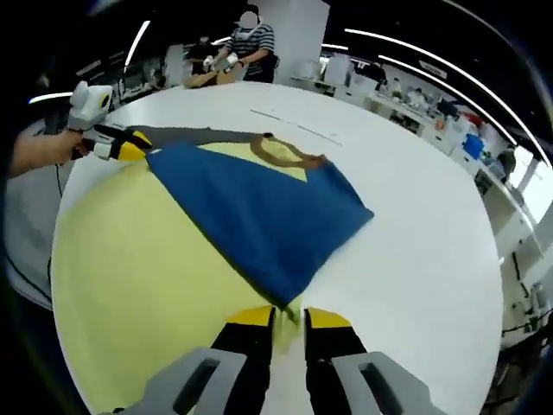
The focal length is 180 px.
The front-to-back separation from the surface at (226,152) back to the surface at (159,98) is 494 millimeters.
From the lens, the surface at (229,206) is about 183 millimeters away.
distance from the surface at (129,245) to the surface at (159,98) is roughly 1202 millimeters
